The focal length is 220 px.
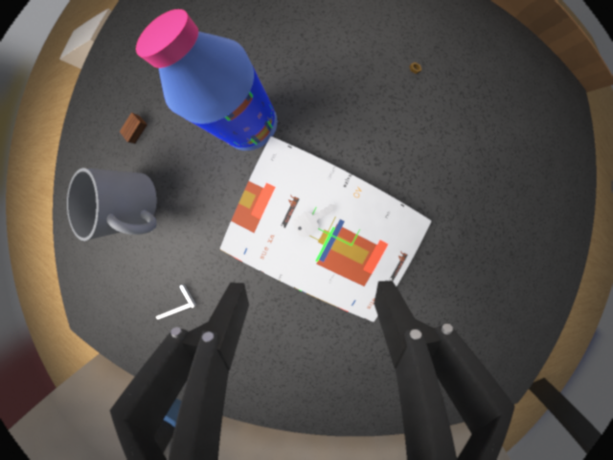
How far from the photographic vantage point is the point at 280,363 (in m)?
0.260

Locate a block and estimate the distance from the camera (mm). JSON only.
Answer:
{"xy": [133, 128], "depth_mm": 207}

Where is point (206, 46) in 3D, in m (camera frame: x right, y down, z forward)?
(-0.052, -0.095, 0.080)

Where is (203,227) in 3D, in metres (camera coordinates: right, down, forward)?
(-0.118, -0.003, 0.238)

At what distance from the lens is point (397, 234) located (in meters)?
0.217

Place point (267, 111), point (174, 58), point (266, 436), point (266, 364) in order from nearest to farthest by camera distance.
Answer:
point (174, 58), point (267, 111), point (266, 364), point (266, 436)

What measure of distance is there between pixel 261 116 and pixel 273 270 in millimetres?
149

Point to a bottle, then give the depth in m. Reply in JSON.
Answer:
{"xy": [209, 80], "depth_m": 0.094}

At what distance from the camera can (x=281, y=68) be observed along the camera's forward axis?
20.9 centimetres

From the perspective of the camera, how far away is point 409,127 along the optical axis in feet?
0.699

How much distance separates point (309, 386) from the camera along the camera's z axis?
26.5 centimetres

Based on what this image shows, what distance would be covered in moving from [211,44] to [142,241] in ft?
0.857

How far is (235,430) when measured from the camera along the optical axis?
0.357m

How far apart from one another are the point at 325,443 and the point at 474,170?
2.061 feet

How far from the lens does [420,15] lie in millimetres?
184

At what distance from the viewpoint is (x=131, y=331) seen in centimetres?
26.9

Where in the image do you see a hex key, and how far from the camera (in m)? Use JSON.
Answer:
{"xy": [180, 307], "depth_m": 0.247}

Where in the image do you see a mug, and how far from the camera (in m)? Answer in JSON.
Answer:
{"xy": [112, 201], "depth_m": 0.161}

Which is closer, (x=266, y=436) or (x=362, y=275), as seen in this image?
(x=362, y=275)

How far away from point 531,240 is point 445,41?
1.053ft

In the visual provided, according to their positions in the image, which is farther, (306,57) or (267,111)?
(306,57)

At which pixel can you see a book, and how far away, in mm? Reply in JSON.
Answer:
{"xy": [341, 239], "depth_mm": 220}

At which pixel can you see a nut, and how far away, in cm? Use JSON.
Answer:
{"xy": [417, 66], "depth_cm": 19.7}
